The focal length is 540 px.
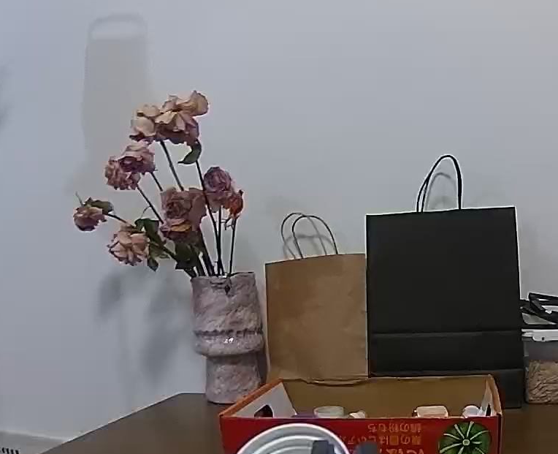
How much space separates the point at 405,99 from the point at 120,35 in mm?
734

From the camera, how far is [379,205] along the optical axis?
101.0 cm

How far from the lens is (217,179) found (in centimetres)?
92.1

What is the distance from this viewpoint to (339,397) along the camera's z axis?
31.60 inches

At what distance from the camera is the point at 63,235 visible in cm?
130.2

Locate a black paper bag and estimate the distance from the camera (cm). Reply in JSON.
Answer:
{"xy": [441, 292], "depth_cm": 84.7}

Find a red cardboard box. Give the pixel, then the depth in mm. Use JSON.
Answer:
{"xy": [415, 442], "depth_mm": 543}

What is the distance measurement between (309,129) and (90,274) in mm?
624

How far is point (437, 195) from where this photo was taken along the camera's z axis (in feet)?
3.179

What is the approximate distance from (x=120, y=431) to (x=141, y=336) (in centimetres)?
38.9

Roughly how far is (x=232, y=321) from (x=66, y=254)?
1.843 ft

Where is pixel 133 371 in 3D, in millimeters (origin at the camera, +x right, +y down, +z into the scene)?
(-344, 322, 1202)

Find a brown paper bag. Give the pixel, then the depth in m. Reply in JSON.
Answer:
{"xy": [317, 314], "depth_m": 0.971}

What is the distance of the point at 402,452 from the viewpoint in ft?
1.795

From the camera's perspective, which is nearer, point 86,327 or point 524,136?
point 524,136

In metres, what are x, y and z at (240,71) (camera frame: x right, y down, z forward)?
(-0.087, -0.337, 1.141)

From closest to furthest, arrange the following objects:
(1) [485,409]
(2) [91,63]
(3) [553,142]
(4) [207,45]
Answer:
(1) [485,409], (3) [553,142], (4) [207,45], (2) [91,63]

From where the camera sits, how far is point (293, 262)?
1.021 metres

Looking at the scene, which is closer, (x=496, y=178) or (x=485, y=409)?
(x=485, y=409)

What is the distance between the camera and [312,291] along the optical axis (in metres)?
0.988
